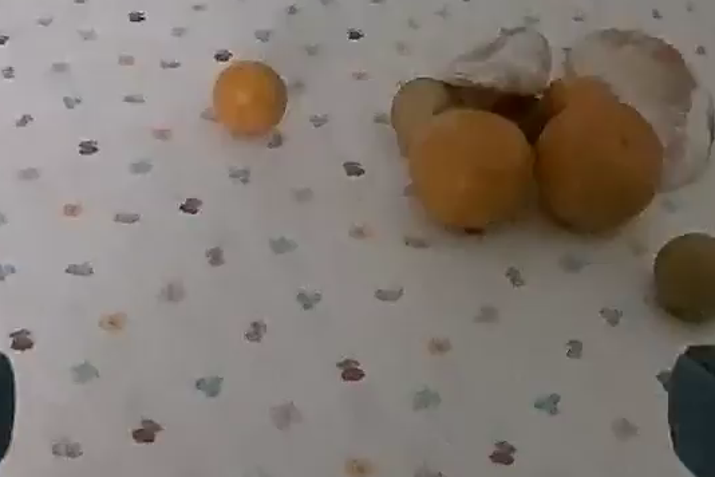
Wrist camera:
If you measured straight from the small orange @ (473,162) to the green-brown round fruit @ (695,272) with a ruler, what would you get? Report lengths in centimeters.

7.3 centimeters

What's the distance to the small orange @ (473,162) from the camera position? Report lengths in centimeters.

29.3 centimeters

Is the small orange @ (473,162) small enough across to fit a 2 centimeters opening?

no

